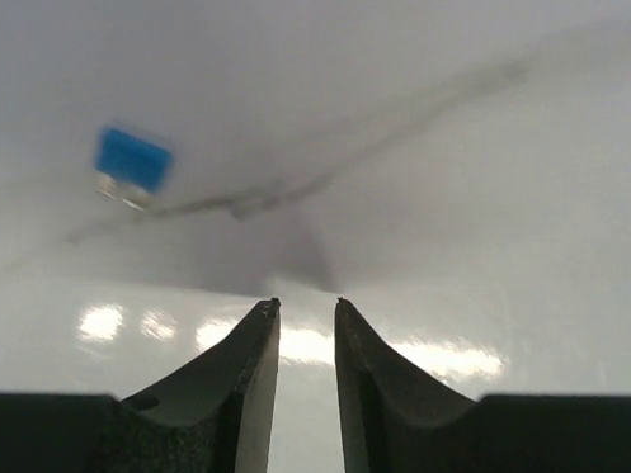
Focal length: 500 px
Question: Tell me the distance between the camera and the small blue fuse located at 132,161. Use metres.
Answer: 0.141 metres

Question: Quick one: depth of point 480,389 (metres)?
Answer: 0.180 metres

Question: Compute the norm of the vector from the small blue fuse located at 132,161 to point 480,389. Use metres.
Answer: 0.141 metres

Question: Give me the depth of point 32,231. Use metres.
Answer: 0.146 metres

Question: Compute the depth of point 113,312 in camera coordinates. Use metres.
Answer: 0.157 metres

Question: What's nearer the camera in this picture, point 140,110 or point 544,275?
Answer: Point 140,110

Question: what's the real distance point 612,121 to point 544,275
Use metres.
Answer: 0.052 metres

